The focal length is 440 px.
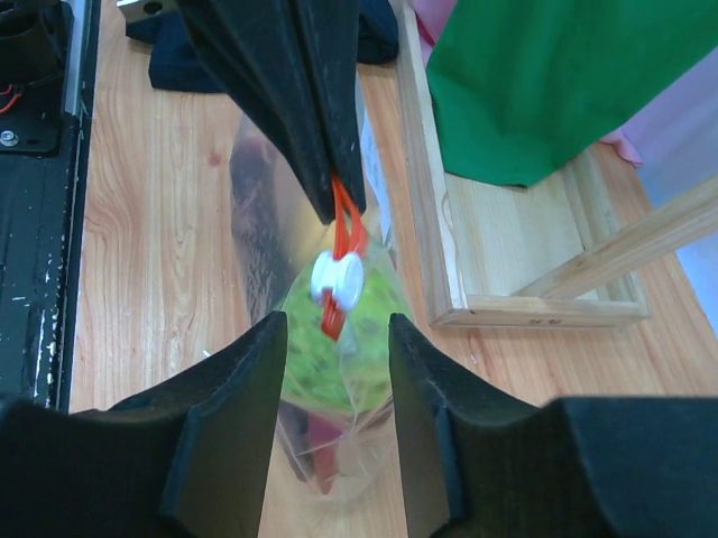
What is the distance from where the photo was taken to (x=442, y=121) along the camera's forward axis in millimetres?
521

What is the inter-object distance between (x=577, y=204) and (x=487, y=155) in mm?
132

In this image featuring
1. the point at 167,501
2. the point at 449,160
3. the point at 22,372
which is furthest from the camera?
the point at 449,160

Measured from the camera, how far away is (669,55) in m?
0.427

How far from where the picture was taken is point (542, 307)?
421 millimetres

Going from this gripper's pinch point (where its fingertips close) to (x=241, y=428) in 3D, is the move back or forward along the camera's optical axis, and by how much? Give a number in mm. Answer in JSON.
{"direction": "back", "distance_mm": 57}

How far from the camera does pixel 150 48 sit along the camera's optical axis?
1.591 ft

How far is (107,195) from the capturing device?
402mm

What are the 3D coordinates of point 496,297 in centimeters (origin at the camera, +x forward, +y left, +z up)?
(41.1, -13.3, -3.0)

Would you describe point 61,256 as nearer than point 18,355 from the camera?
No

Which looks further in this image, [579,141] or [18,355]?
[579,141]

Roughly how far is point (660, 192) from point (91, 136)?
0.726 meters

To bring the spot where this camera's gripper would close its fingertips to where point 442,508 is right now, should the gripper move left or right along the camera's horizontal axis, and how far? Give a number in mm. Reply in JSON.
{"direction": "right", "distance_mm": 20}

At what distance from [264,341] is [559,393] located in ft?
1.384

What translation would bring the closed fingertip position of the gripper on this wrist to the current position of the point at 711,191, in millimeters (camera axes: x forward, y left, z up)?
(123, -231, 67)

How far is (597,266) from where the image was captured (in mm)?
361

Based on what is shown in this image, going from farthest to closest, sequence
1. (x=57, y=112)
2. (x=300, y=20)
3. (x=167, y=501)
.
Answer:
(x=57, y=112), (x=300, y=20), (x=167, y=501)

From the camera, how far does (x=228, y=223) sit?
0.424 meters

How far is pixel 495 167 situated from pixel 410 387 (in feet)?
1.611

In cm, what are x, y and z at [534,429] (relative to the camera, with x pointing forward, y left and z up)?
(4.0, -1.6, -1.5)

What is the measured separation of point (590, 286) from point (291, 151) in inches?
13.90

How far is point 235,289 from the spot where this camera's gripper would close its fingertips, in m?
0.270

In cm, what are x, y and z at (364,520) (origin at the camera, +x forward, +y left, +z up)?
(34.9, -0.7, -20.5)

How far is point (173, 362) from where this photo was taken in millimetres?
358

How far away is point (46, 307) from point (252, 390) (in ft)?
1.100

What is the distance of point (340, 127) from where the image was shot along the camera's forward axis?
127 millimetres

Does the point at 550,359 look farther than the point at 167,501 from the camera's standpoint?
Yes
